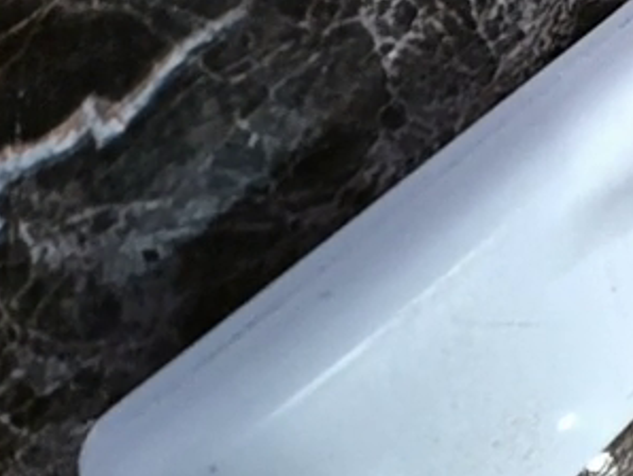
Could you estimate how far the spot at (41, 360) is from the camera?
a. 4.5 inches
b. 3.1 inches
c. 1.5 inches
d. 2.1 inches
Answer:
b
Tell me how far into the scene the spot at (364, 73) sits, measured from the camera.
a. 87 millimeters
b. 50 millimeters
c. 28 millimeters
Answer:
a
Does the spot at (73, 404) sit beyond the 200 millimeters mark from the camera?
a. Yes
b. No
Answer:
b
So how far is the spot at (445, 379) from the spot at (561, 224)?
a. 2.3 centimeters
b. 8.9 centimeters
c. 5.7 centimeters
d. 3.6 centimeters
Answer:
a
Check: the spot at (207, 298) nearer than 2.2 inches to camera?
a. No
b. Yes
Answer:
a
